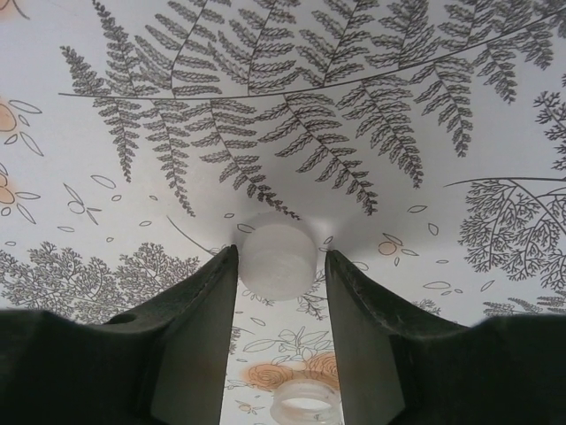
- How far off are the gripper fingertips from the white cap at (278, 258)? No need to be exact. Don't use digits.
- One centimetre
